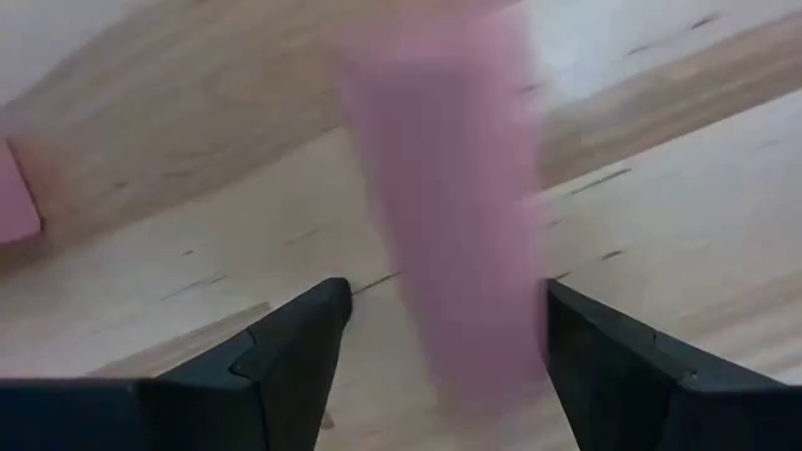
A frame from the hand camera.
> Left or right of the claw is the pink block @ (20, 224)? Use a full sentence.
The lateral correction needed for the pink block @ (20, 224) is to the left.
